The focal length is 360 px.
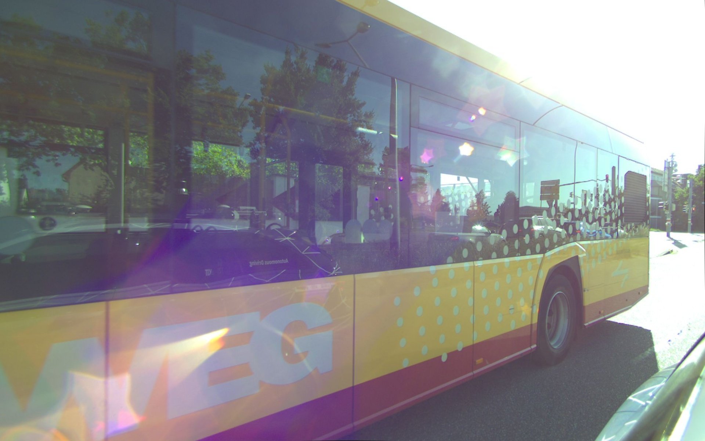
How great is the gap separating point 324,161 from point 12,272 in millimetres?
3047

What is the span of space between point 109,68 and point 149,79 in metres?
0.21

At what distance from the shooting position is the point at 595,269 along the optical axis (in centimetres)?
436

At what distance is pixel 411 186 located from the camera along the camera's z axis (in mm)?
2458

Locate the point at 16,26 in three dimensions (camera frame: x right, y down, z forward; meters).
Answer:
(-1.12, -0.61, 1.23)

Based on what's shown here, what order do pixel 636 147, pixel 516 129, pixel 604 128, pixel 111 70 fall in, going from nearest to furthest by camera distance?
pixel 111 70 < pixel 516 129 < pixel 604 128 < pixel 636 147

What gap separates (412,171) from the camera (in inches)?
94.9

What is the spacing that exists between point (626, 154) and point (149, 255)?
616 cm

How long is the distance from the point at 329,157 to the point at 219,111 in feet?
6.79

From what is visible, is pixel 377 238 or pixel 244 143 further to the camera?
pixel 377 238

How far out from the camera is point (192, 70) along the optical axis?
61.1 inches

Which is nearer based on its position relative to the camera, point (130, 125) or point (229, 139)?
point (130, 125)

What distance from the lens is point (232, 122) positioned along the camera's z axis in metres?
3.76

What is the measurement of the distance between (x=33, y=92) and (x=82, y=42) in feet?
6.94

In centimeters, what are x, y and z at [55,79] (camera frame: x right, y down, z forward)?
(-226, -102, 282)

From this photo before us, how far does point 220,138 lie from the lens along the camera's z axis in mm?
4067

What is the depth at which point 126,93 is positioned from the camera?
3.11 m

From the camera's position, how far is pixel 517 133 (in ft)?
10.4

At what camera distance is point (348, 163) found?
5.31 m

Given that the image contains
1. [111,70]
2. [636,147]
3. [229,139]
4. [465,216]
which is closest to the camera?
[111,70]

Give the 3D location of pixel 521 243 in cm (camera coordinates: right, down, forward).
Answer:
(153, 23, 320)

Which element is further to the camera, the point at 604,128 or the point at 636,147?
the point at 636,147

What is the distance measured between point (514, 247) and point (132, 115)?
342 cm
